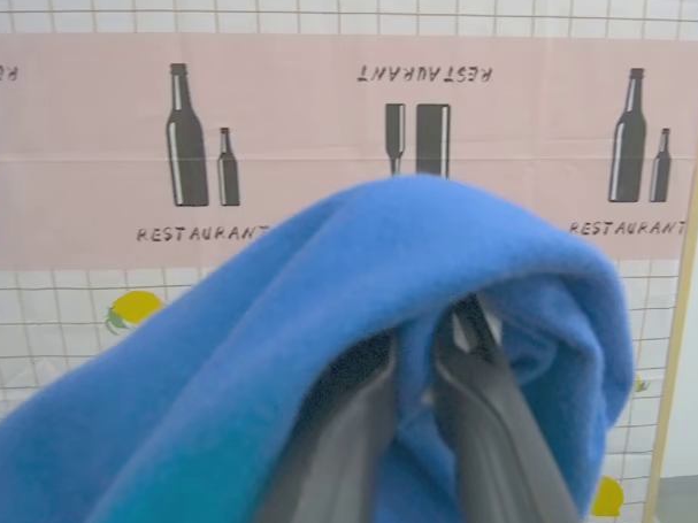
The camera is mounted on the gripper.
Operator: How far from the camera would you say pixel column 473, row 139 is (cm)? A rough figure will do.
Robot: roughly 74 cm
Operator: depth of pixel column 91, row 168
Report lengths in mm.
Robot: roughly 735 mm
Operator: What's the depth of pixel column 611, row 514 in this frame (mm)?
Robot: roughly 883 mm
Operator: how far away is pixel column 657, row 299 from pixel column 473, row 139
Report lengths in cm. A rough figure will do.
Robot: roughly 37 cm
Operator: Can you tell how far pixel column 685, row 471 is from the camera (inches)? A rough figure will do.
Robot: roughly 43 in
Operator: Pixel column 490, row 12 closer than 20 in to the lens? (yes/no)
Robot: no
